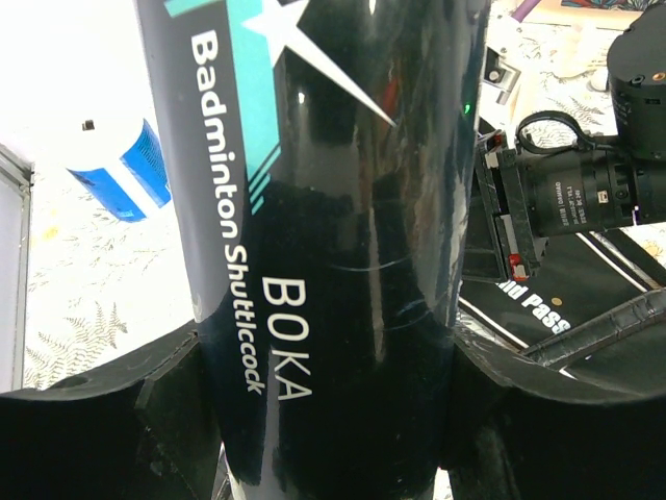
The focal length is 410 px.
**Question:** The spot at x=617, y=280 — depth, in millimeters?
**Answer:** The depth is 363 mm.

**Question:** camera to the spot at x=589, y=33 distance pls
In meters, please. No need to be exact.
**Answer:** 0.55 m.

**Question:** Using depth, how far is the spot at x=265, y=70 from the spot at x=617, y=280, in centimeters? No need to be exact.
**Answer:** approx 41 cm

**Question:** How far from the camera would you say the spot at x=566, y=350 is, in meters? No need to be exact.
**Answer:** Somewhere near 0.32 m.

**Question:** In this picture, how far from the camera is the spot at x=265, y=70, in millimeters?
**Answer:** Roughly 59 mm.

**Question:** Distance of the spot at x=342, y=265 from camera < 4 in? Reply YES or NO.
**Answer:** YES

